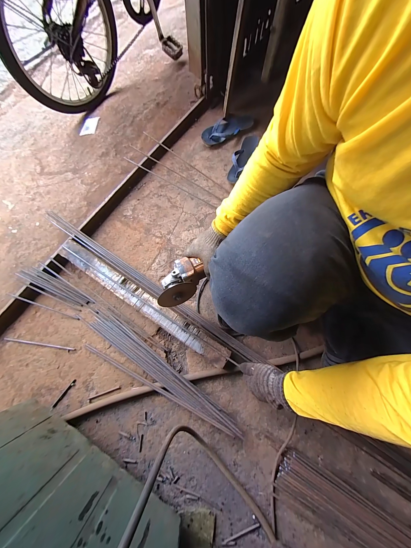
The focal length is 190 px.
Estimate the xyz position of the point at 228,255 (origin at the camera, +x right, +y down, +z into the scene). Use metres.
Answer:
(0.027, -0.022, 0.217)

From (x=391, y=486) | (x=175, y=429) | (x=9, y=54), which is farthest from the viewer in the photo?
(x=9, y=54)

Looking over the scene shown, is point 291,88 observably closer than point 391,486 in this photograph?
Yes

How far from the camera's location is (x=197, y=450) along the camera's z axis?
1.735ft

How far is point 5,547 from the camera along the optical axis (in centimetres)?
26.8

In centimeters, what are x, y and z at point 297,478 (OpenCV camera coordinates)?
(24.1, 53.1, 48.9)

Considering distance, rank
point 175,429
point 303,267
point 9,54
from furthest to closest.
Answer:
point 9,54
point 175,429
point 303,267

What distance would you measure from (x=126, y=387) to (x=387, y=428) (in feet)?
1.928

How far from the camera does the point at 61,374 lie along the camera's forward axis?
585 mm

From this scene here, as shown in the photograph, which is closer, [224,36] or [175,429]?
[175,429]

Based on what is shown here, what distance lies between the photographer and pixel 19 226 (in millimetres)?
741

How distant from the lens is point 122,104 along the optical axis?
0.918 meters

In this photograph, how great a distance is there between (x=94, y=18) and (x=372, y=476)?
1.731m

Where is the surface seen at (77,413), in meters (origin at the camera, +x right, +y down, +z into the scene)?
(-0.356, 0.389, 0.544)

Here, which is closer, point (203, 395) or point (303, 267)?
point (303, 267)

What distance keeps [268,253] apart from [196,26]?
96.3cm

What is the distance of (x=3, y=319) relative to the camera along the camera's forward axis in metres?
0.612

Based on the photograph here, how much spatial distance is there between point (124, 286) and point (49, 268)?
0.263 m

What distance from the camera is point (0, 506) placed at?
11.93 inches

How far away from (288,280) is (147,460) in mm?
655

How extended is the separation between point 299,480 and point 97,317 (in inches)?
28.35

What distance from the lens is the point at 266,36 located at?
0.893 meters

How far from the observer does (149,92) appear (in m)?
0.917
